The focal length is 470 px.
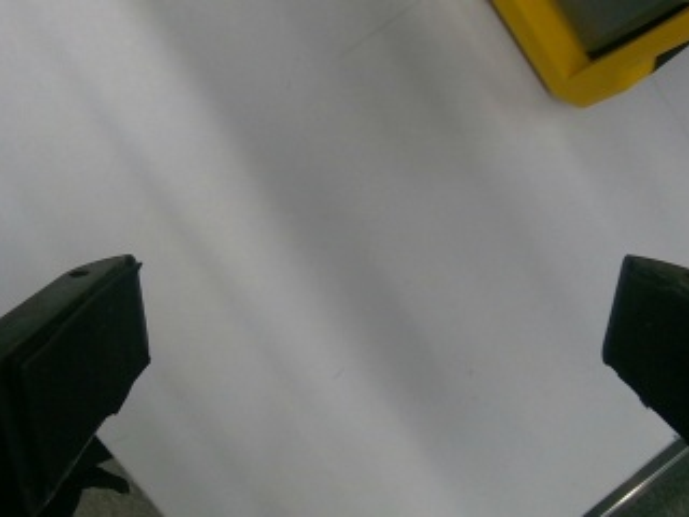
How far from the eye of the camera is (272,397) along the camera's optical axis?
0.240 meters

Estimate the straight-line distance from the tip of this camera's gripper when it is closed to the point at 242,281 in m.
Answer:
0.136

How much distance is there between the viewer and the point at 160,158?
0.744 feet

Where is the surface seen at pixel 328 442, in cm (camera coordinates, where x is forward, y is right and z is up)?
(24.5, -0.8, -9.6)

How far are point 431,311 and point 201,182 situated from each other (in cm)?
13.5

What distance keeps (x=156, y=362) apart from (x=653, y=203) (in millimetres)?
277

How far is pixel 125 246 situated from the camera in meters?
0.227

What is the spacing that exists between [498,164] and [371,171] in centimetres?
6.7

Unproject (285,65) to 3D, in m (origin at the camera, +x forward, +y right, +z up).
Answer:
(0.231, -0.029, 0.096)

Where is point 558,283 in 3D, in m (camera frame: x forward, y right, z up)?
(0.255, 0.116, -0.013)

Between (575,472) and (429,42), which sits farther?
(575,472)

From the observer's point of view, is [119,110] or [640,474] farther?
[640,474]

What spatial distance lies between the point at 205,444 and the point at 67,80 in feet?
0.626

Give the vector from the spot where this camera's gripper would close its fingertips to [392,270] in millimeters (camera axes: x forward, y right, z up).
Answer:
(131, 18, 0)

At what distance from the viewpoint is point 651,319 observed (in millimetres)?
80

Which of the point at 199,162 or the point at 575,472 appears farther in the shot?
the point at 575,472

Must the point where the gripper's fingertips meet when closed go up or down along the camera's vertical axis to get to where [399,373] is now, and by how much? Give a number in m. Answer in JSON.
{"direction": "down", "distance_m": 0.054}

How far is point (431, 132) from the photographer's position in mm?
242

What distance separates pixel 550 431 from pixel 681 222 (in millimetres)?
136

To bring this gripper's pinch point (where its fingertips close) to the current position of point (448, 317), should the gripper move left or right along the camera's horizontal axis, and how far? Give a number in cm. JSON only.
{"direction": "right", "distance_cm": 4.9}

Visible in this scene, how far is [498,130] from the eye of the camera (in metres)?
0.245

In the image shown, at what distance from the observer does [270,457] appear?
0.791ft

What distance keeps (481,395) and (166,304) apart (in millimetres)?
172

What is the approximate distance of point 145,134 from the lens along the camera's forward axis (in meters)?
0.225

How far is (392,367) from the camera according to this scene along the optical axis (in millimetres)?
248
